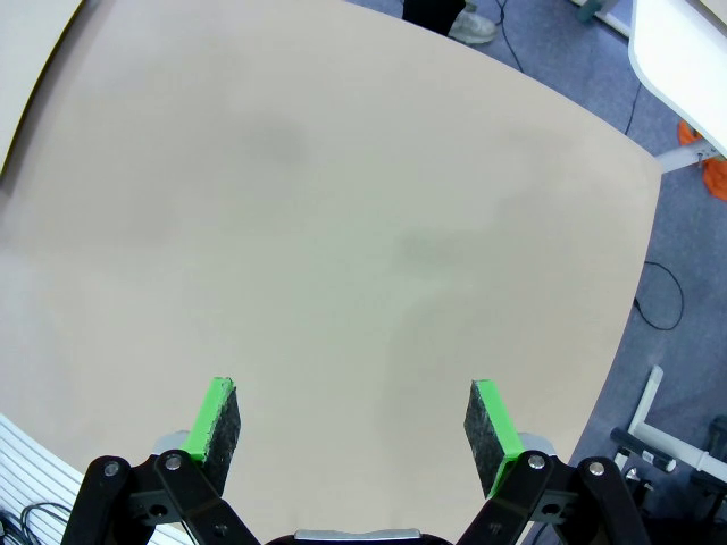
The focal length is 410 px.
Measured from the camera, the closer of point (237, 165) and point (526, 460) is point (526, 460).
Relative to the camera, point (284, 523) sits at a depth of 370 mm.
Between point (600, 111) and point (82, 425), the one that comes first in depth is point (82, 425).
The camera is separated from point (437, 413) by 374 mm.
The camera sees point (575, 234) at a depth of 381 mm.
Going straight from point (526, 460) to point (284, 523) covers 367 mm.
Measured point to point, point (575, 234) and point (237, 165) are 341 mm apart.
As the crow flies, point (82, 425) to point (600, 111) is 1763 mm.
